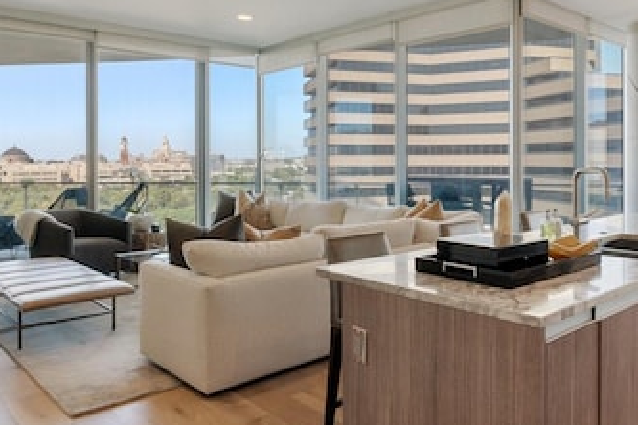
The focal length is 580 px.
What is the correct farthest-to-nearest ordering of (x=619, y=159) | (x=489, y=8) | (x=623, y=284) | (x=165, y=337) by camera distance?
(x=619, y=159)
(x=489, y=8)
(x=165, y=337)
(x=623, y=284)

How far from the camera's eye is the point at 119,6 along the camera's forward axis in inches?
240

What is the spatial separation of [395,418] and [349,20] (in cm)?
547

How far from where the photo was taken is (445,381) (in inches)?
64.7

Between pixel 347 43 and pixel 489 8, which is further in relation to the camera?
pixel 347 43

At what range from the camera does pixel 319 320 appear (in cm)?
353

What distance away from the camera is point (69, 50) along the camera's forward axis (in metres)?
6.83

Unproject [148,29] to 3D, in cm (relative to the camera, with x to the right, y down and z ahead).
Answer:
(-206, -226, 714)

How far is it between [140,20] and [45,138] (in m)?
1.73

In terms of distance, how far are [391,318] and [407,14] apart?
4.88 m

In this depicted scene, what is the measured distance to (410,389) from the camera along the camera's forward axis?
176 centimetres

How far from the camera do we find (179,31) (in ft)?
23.8

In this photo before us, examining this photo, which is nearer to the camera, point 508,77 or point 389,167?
point 508,77

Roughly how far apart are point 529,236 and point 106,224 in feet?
17.1

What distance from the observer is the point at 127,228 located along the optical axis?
640 cm

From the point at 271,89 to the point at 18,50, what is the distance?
3086 millimetres

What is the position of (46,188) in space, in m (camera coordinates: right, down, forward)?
(-3.03, -0.30, 6.89)

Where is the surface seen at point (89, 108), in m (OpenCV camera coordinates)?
(-2.65, -1.25, 6.98)

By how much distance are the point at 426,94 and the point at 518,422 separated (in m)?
4.95

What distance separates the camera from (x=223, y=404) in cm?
311

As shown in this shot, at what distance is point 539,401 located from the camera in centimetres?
142

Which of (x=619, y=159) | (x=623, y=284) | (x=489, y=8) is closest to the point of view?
(x=623, y=284)

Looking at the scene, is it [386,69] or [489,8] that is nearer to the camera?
[489,8]
